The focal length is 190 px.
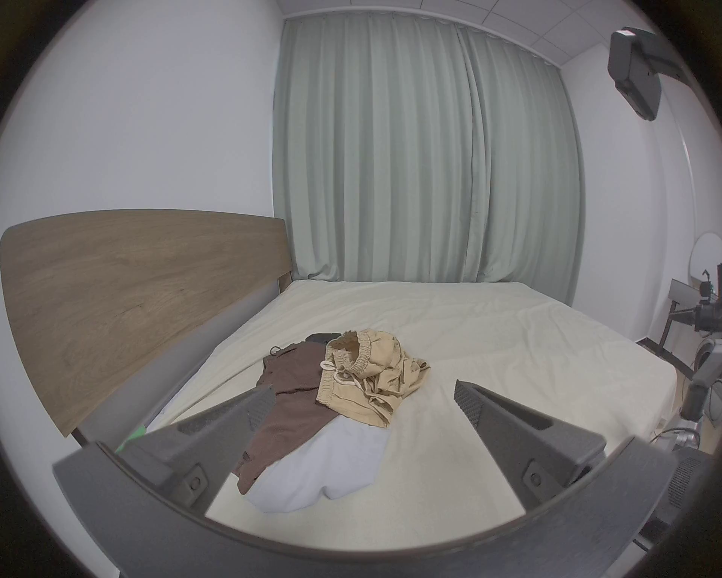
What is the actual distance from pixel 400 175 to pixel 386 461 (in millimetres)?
1515

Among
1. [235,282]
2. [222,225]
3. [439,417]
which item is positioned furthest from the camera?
[235,282]

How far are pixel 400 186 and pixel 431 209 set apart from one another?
0.277 metres

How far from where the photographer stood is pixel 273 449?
0.826 ft

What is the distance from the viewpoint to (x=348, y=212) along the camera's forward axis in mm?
1339

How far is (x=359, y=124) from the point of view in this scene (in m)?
1.149

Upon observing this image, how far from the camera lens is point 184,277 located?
1.587 ft

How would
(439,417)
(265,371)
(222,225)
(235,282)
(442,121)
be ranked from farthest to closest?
(442,121)
(235,282)
(222,225)
(265,371)
(439,417)

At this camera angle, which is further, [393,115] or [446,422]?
[393,115]

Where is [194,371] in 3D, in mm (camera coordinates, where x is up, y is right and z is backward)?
(-257, -519, -463)

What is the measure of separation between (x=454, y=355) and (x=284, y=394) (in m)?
0.515

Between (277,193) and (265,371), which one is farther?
(277,193)

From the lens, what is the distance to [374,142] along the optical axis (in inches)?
45.62

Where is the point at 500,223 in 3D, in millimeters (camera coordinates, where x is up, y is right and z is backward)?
(528, 1120, -1307)

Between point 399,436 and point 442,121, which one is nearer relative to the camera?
point 399,436

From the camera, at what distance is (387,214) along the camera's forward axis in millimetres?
1357

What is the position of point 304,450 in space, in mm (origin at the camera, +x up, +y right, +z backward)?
(-275, -95, -266)

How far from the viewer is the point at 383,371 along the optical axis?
1.395 ft

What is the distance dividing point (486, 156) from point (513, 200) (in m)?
0.416

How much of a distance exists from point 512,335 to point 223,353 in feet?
3.532

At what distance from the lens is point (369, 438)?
31.0cm

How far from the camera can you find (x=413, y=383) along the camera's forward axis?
0.446 m

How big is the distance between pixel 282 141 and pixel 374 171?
27.83 inches
